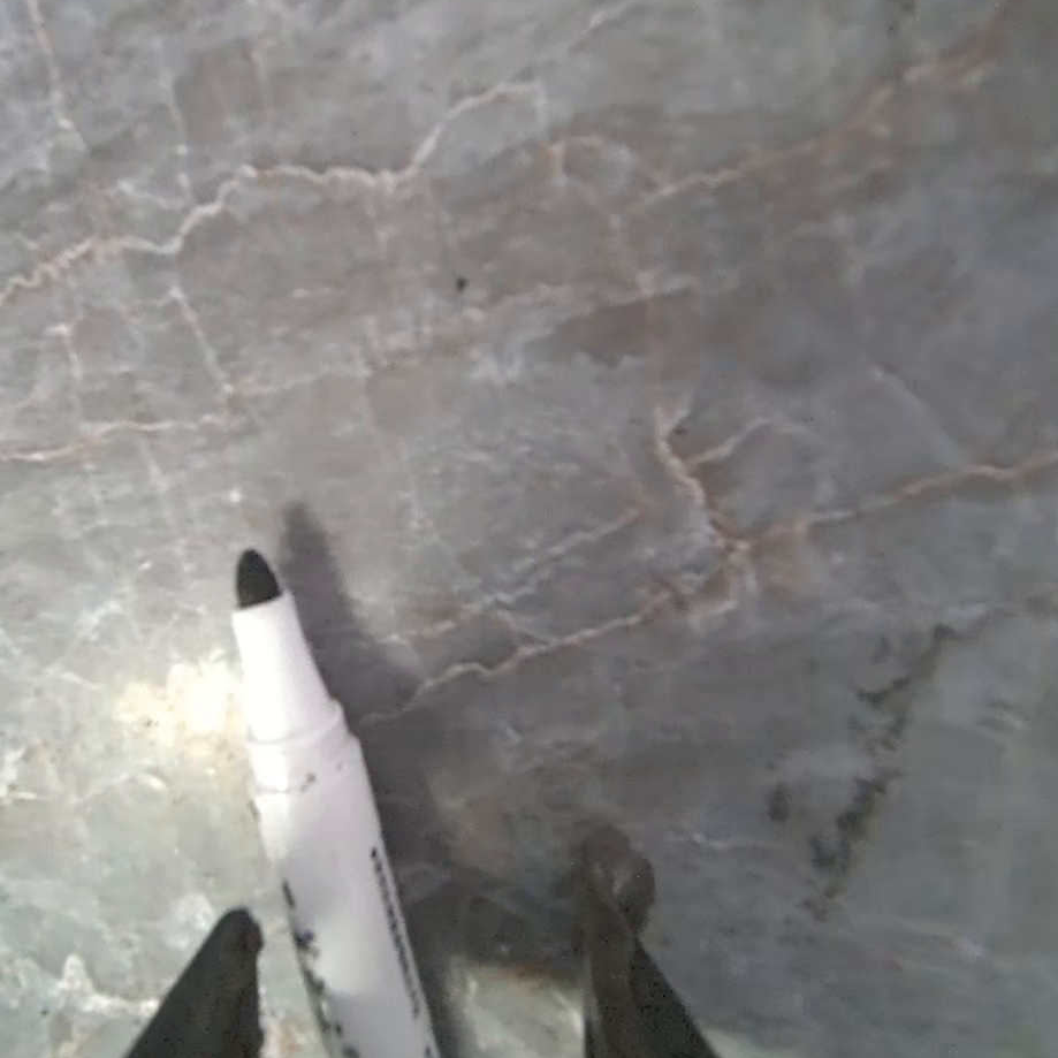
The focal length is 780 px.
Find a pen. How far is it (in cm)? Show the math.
Pixel: (309, 769)
Edges: (287, 908), (393, 880)
Apparent size = sqrt((393 - 287)^2 + (908 - 880)^2) = 110 px
Real size ≈ 1.2 cm
Distance from the camera = focal length * real size / apparent size = 780 * 1.2 / 110 = 8.5 cm
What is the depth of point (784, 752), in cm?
8.5
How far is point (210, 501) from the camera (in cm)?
9.3
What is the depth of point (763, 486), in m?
0.08
